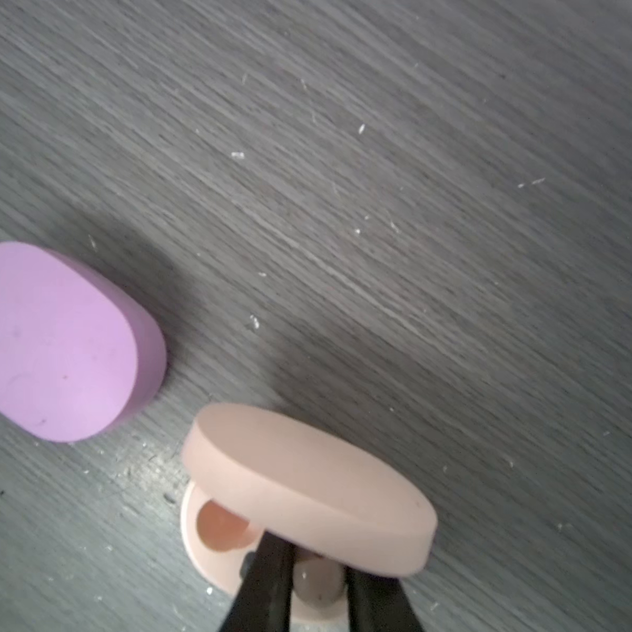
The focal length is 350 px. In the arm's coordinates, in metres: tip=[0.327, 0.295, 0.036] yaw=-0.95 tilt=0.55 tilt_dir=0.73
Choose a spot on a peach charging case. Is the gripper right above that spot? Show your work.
Peach charging case: at (221, 552)
Spot straight below the gripper: (322, 487)
Offset right in the picture ~ -0.028 m
Offset up in the picture ~ -0.010 m
Picture right, in the arm's axes = (cos(yaw), sin(yaw)) = (cos(-0.95), sin(-0.95)) = (0.582, -0.813)
Picture up, in the arm's axes = (-sin(yaw), cos(yaw)) = (0.813, 0.582)
Move = offset right * picture right + offset up * picture up = -0.028 * (0.582, -0.813) + (-0.010) * (0.813, 0.582) = (-0.024, 0.017) m
Target = tip + move = (0.327, 0.295) + (-0.024, 0.017) = (0.303, 0.312) m
Length of the move = sqrt((-0.024)**2 + 0.017**2) = 0.029 m
Lined up (within 0.02 m)? 0.029 >= 0.02, so no
